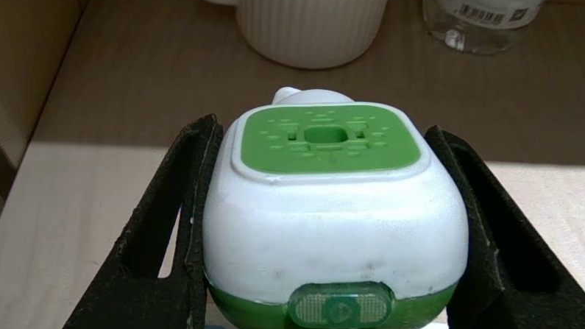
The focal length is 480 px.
distance from the point at x=161, y=115 to the point at x=168, y=32? In centimeters, please.
Answer:
Approx. 7.3 cm
Next, the distance between the point at x=413, y=228 and the point at x=2, y=13. In centimeters, please.
Answer:
Approx. 22.6 cm
how far away is the point at x=554, y=2 from the camera in this shot
In centimeters, please.
Answer:
Approx. 35.0 cm
Does the point at x=161, y=115 sit beyond the 20 cm mark from the camera?
Answer:
Yes
The point at x=168, y=32 vs the point at x=552, y=218: is the first one farther from the camera?
Answer:
Yes
